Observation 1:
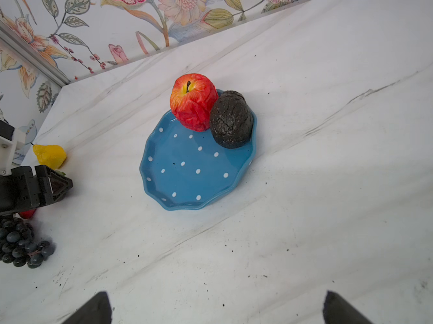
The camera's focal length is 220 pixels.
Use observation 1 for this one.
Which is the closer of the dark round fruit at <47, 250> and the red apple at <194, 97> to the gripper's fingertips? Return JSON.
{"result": "red apple"}
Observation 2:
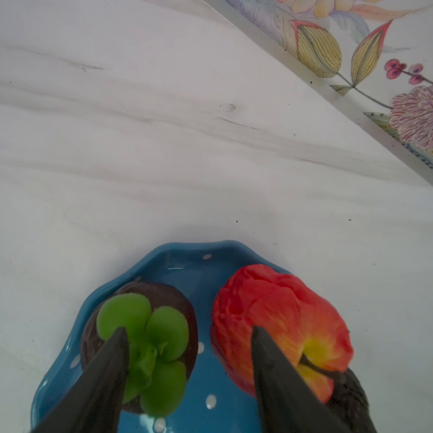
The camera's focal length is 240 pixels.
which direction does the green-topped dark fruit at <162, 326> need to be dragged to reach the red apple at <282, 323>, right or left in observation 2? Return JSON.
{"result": "right"}
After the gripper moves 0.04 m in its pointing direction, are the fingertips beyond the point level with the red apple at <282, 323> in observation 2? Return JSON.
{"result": true}
